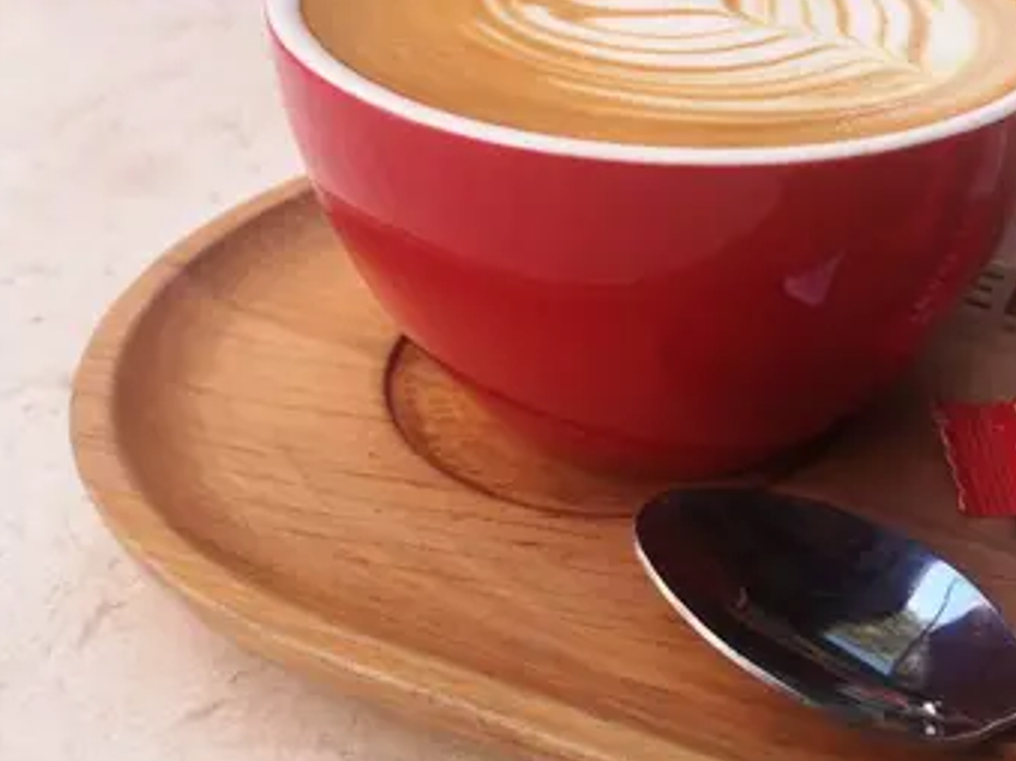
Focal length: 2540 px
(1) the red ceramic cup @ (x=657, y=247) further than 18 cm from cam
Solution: Yes
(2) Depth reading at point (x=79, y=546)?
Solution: 37.7 cm
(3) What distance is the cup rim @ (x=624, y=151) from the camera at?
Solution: 34.0 cm
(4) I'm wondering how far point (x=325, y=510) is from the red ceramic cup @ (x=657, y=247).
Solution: 6.8 cm
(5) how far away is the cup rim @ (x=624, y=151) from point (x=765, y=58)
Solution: 4.8 cm
